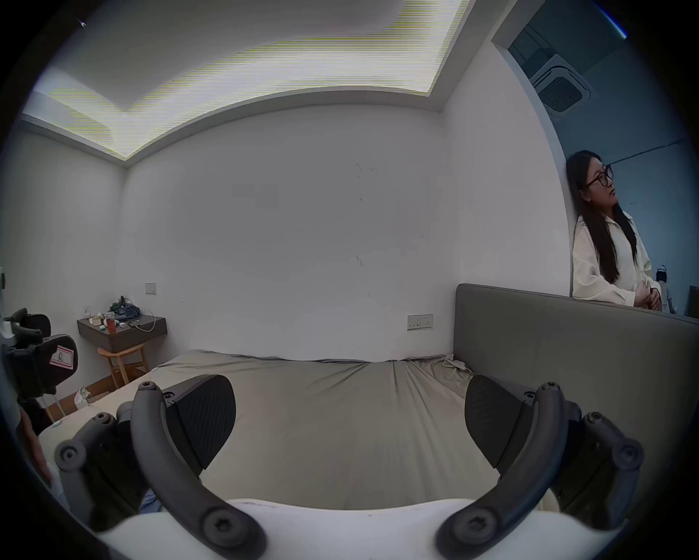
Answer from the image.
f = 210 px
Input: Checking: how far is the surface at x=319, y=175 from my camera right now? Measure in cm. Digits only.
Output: 122.6
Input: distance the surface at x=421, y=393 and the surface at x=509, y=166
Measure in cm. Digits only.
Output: 117.3
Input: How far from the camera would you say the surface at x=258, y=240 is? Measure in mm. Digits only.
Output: 1245
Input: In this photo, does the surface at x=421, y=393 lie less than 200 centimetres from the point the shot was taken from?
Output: Yes
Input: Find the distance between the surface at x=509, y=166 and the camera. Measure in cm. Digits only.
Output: 68.5
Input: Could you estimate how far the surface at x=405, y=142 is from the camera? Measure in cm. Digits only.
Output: 121.7
